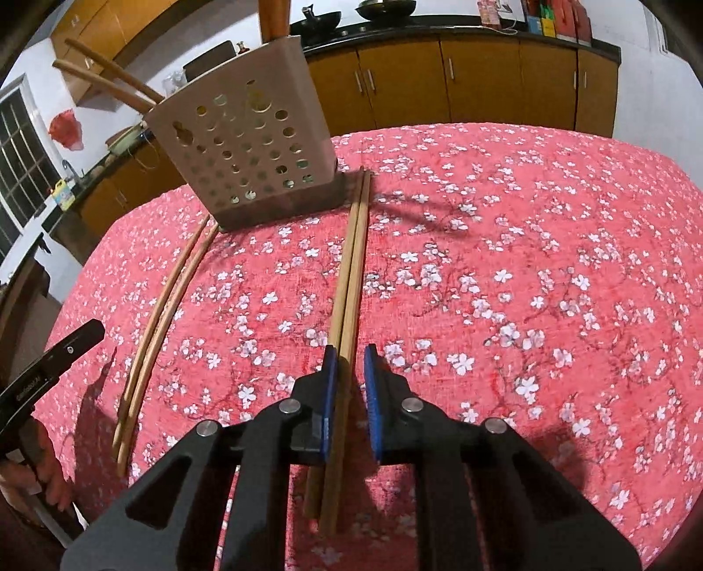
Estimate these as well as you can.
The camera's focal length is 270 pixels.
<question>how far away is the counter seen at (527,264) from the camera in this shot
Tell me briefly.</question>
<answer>About 5.5 inches.</answer>
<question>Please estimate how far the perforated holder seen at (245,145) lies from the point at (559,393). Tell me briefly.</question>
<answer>It's about 9.9 inches.</answer>
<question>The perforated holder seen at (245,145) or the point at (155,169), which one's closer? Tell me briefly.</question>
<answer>Going with the perforated holder seen at (245,145).</answer>
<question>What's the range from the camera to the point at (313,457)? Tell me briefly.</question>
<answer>Close to 2.4 inches.</answer>
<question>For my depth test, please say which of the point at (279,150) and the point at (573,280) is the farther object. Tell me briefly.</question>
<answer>It's the point at (279,150).</answer>
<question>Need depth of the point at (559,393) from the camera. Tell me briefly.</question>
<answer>Estimated at 3.7 inches.</answer>
